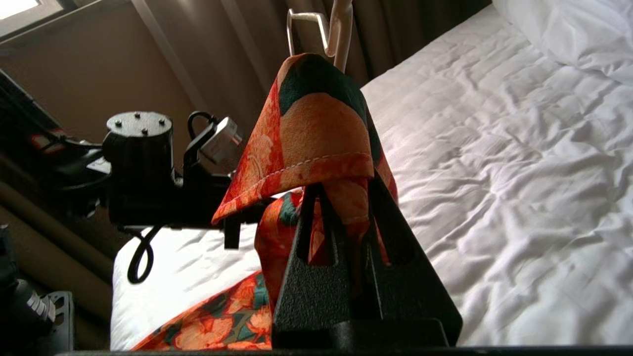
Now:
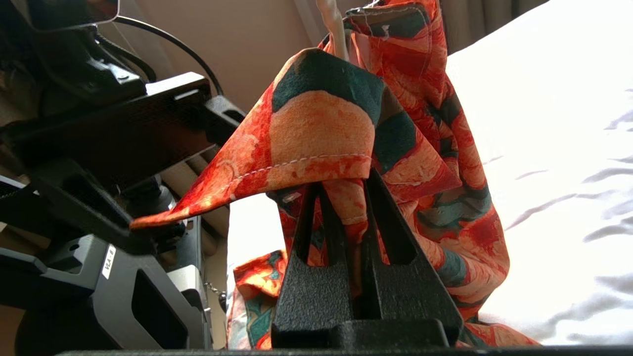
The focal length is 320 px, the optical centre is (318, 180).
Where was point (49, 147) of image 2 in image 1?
out of view
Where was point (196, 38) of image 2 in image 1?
[65, 109]
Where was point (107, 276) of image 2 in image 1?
out of view
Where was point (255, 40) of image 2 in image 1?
[136, 108]
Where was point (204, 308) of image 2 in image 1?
out of view
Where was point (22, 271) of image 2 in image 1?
out of view
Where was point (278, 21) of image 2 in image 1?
[160, 90]
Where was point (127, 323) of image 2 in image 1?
out of view
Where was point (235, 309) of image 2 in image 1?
out of view
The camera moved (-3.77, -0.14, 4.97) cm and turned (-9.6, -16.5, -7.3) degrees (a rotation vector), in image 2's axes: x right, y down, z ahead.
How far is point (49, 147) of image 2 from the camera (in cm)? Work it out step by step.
Same point in image 1: out of view, so can't triangulate
Depth by eye ≈ 16.5 cm
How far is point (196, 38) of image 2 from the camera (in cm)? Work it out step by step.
Same point in image 1: (65, 109)
Lens distortion: small
With the camera's turn undone = (65, 109) rotated by (9.6, 16.5, 7.3) degrees = (193, 43)
Disparity in y = 43 - 38 = 5 px, too small to triangulate
Depth by eye ≈ 127.0 cm
